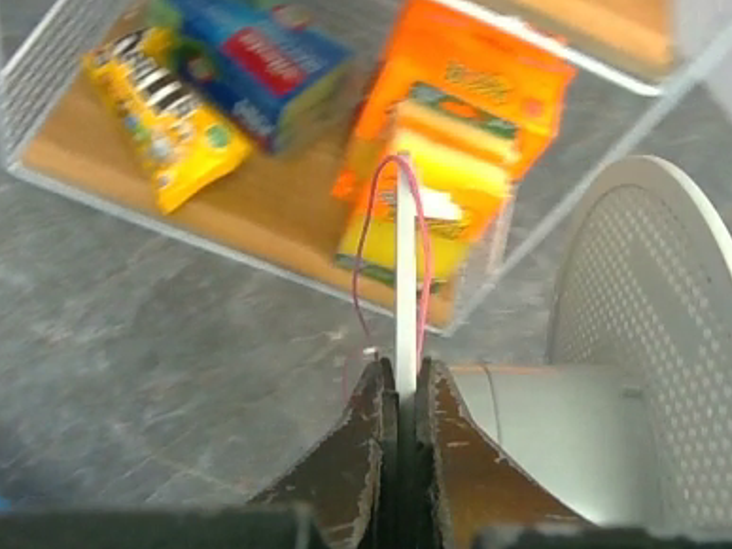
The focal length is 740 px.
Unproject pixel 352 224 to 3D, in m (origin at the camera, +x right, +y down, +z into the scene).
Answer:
(-0.007, -0.031, 0.460)

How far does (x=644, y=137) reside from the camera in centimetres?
68.3

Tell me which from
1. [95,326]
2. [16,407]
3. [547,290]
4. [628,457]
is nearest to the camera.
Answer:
[628,457]

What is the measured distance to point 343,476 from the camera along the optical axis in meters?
0.090

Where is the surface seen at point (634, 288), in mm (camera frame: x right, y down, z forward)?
(68, 4, 184)

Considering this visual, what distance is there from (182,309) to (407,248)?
1.138 feet

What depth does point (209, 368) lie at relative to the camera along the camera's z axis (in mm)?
453

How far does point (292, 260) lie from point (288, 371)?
76 mm

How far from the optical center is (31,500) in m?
0.391

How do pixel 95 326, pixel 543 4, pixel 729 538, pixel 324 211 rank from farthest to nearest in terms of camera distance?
1. pixel 324 211
2. pixel 95 326
3. pixel 543 4
4. pixel 729 538

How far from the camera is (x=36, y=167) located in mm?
472

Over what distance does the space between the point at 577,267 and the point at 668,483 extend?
0.082 m

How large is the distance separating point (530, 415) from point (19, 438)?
326mm

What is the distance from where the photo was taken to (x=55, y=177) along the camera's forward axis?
474 millimetres

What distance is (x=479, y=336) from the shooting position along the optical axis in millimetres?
522

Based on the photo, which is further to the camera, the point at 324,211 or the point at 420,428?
the point at 324,211

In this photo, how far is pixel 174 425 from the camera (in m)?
0.431

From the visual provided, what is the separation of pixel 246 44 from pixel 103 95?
0.102 meters

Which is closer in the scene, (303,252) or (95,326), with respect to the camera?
(95,326)

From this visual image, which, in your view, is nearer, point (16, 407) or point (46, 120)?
point (16, 407)

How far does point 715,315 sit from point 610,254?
2.36 inches

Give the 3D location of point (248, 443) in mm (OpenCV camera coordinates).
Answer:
(-68, 99, 438)

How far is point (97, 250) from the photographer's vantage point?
468 mm
